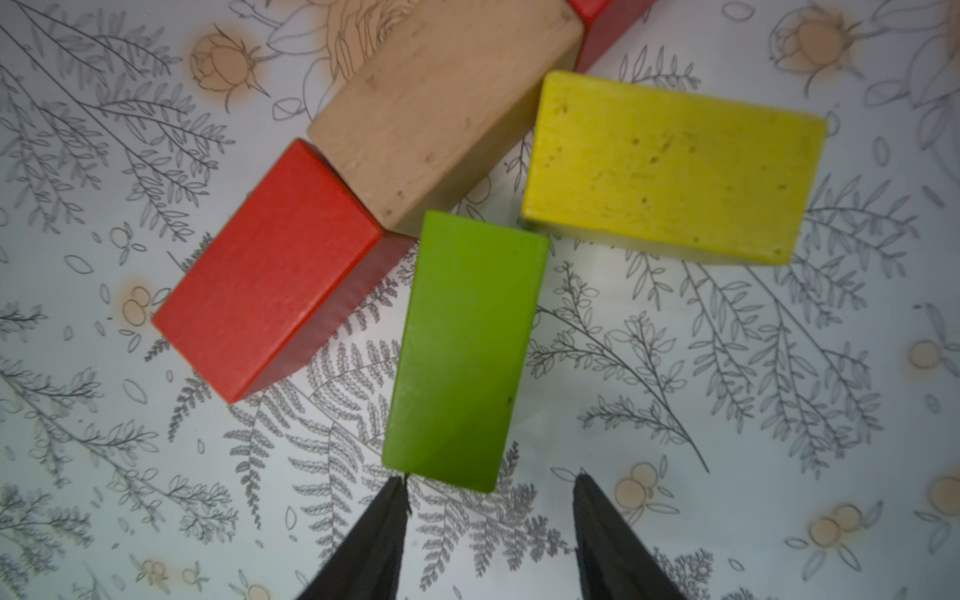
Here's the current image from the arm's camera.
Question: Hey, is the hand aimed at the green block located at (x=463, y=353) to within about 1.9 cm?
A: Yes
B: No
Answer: B

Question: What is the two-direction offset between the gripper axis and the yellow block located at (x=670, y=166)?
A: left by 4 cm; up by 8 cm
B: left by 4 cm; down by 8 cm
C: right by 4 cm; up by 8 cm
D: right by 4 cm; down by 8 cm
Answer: C

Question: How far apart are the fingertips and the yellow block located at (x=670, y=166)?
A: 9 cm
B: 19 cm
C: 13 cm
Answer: A

